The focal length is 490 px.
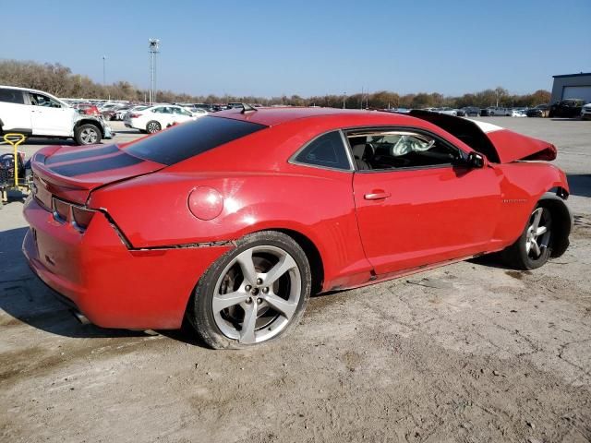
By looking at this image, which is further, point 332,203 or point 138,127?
point 138,127

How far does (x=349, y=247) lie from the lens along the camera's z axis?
322cm

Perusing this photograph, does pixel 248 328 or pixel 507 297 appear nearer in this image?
pixel 248 328

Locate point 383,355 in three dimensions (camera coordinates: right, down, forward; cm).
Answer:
(53, 81, 294)

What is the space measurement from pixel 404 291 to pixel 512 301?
0.84 metres

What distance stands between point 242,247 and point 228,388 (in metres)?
0.75

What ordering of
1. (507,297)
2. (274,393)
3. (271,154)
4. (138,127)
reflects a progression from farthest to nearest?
(138,127), (507,297), (271,154), (274,393)

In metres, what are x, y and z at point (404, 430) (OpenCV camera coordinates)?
(0.51, 0.98, 2.29)

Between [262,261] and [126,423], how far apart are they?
116 centimetres

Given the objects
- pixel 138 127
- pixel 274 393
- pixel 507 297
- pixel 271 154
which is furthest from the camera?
pixel 138 127

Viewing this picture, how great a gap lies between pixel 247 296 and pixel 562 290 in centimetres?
283

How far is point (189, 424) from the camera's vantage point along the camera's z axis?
2.28 metres

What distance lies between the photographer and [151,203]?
255 cm

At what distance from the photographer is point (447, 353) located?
3.00 metres

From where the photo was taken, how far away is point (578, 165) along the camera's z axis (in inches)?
510

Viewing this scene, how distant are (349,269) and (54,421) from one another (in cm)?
188

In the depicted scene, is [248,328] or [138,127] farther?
[138,127]

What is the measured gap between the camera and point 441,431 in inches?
90.1

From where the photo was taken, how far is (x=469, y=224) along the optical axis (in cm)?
385

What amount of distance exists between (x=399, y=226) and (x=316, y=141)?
84cm

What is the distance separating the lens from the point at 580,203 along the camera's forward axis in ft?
25.6

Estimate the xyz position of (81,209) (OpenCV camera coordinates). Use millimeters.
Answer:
(-1118, -65, 2555)

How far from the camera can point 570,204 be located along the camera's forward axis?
770 centimetres
